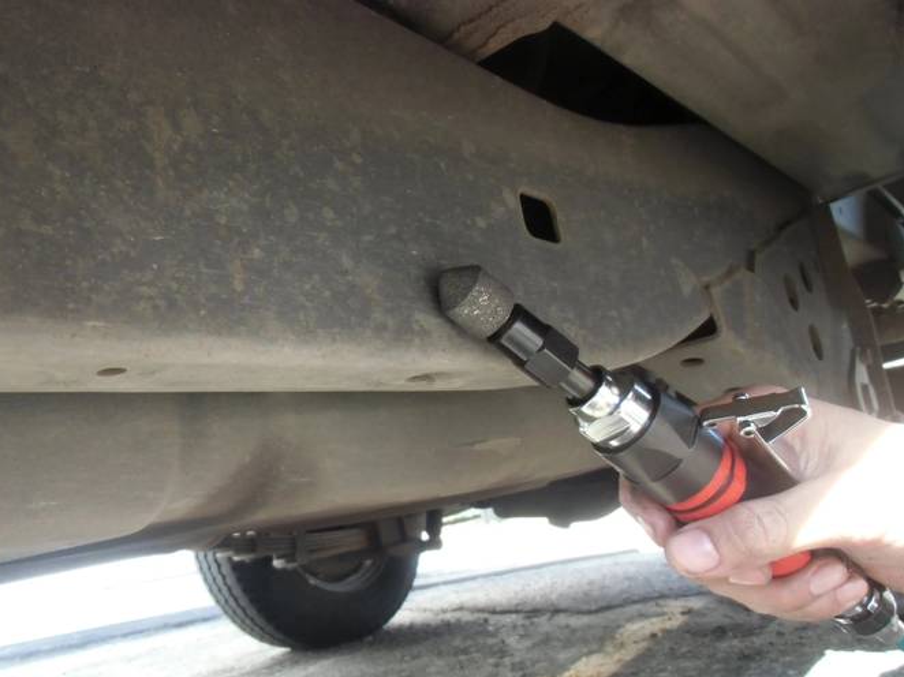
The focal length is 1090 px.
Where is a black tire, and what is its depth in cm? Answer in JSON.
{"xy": [306, 598], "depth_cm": 332.9}
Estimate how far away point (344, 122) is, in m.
1.154
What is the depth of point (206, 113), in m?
1.047
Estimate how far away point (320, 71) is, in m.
1.146
